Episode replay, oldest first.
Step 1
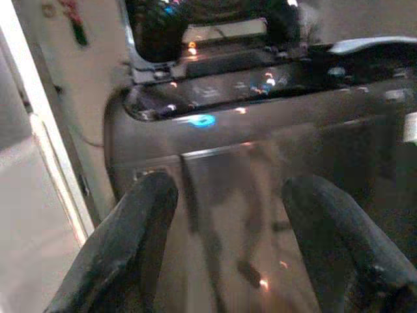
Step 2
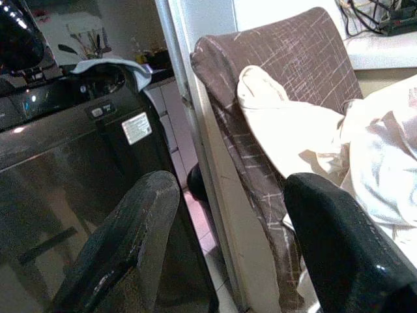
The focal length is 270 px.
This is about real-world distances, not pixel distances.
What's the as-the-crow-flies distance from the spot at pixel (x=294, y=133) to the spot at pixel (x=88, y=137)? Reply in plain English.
Around 349 mm, point to point.
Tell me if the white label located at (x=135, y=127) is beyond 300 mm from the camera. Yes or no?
yes
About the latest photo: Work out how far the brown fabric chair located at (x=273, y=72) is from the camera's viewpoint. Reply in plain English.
Close to 382 mm.
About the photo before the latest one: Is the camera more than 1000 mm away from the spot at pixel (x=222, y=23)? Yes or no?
no
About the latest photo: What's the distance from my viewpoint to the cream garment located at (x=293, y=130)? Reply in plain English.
The depth is 334 mm.
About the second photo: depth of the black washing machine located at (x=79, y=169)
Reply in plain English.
The depth is 460 mm.
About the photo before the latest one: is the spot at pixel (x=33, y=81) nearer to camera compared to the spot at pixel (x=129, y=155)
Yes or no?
yes
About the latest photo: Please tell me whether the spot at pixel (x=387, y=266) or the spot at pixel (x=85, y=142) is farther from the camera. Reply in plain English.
That's the spot at pixel (x=85, y=142).
